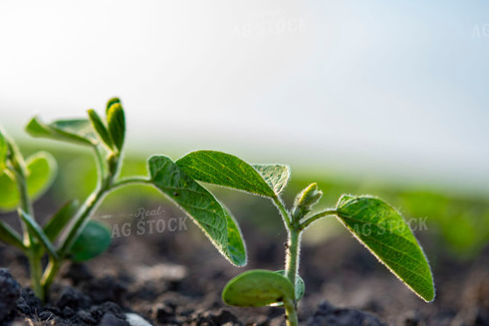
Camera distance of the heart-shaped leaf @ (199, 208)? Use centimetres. It's about 19.8 cm away.
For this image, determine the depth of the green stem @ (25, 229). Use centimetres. 22.2 cm from the camera.
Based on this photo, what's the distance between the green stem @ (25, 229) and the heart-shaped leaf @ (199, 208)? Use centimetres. Just about 5.8 cm.
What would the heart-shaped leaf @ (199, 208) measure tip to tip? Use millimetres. around 38 mm
